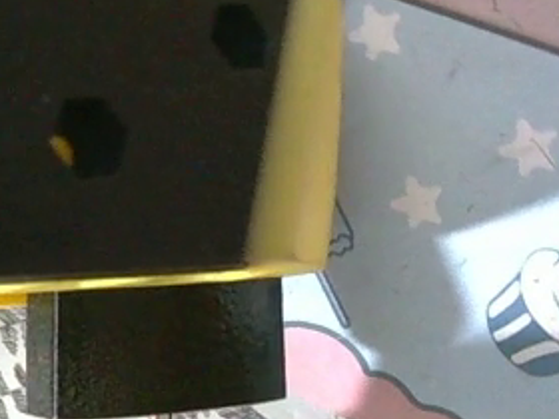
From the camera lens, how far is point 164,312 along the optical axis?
0.082 m

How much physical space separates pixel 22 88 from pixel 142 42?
10 mm

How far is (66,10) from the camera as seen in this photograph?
49mm

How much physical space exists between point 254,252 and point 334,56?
22 mm

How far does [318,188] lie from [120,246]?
2.2cm

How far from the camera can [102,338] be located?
0.078 meters

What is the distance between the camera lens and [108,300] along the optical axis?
7.8 cm

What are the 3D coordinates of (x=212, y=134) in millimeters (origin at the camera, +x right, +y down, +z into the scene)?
(-5, -5, 57)

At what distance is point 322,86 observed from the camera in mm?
69

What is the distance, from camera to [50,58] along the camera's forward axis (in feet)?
0.157

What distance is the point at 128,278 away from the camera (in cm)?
5.4

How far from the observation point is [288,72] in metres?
0.064

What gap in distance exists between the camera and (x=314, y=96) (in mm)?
67

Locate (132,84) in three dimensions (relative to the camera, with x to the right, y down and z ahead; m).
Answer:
(-0.010, -0.008, 0.052)

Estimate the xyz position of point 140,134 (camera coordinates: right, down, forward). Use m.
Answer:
(-0.009, -0.005, 0.052)
